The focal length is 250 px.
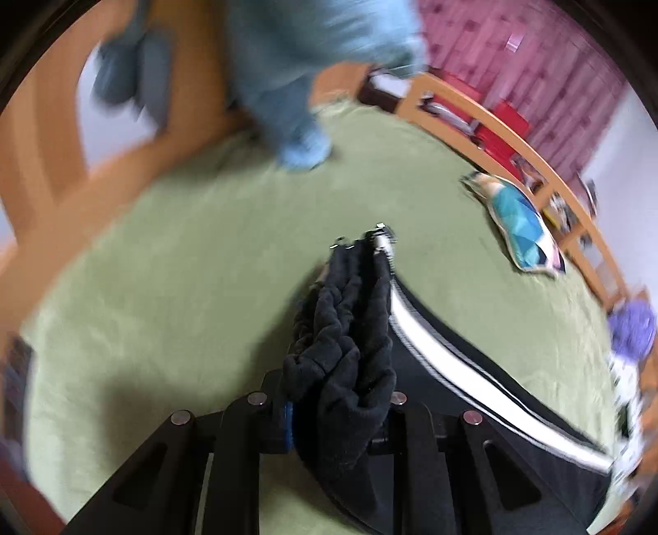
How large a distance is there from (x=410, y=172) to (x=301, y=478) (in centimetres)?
62.3

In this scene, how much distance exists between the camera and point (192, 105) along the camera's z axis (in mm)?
258

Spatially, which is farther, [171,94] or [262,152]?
[262,152]

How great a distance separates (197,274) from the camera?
0.22 meters

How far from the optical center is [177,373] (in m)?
0.17

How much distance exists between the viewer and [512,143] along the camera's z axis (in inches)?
24.78

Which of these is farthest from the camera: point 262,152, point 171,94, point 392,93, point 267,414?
point 392,93

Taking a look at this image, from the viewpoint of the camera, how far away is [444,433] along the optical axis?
64 millimetres

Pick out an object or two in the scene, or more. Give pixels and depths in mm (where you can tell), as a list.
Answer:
- light blue plush [296,94]: 320 mm
- pants [350,329]
- striped leg [473,362]: 254 mm

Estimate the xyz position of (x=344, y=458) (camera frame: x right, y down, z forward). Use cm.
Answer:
(0.6, 5.8, 7.1)

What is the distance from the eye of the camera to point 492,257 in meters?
0.45

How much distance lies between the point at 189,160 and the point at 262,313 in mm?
274

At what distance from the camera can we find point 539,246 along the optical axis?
45.7 centimetres

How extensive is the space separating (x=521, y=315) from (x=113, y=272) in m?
0.63

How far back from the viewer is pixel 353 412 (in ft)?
0.24

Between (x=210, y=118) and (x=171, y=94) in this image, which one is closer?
(x=171, y=94)

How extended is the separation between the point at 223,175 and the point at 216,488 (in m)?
0.36

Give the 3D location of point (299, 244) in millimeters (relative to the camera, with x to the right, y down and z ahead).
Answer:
(-30, -48, 290)
